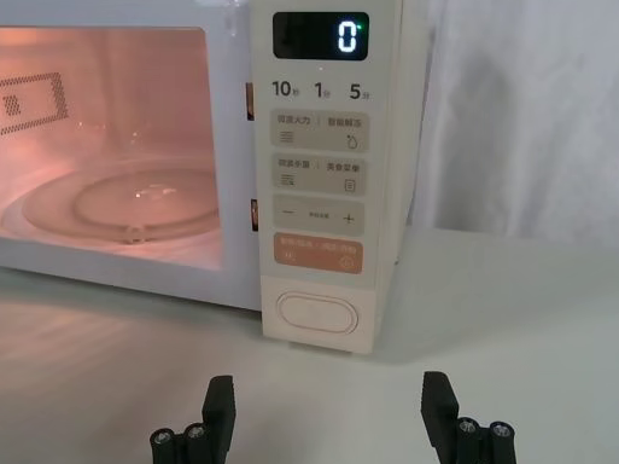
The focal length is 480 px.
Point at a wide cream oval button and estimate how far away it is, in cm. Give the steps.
Pixel: (304, 311)
Opposite edges: (276, 306), (357, 318)
Apparent size = sqrt((357 - 276)^2 + (318 - 306)^2) = 82 px
Real size ≈ 5.7 cm
Distance from the camera = focal length * real size / apparent size = 480 * 5.7 / 82 = 33.4 cm
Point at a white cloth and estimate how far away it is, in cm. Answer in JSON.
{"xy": [556, 135], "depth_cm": 55.7}
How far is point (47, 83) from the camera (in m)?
0.55
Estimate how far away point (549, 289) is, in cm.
43.4
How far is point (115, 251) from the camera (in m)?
0.39
